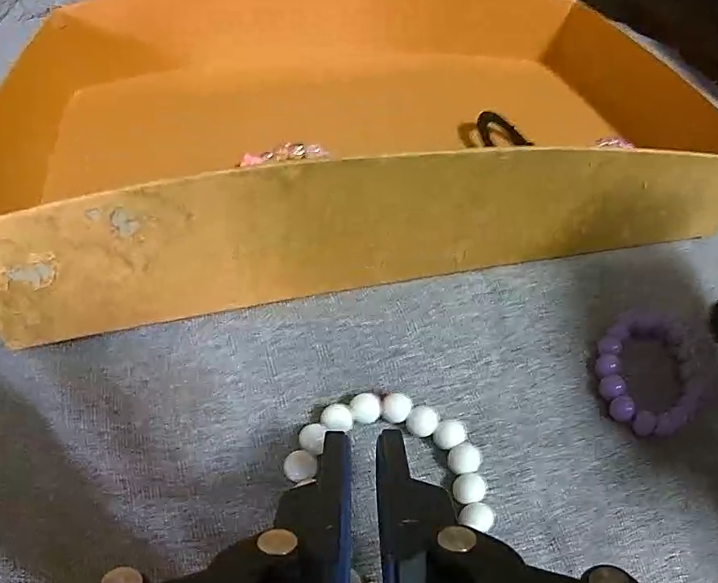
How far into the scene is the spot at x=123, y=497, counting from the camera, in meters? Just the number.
0.127
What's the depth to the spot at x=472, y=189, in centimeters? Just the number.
15.4
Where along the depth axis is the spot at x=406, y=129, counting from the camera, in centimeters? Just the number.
25.1
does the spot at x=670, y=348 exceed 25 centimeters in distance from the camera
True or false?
false
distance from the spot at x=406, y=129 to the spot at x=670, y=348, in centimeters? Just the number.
16.9
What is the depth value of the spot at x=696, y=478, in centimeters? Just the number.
14.5
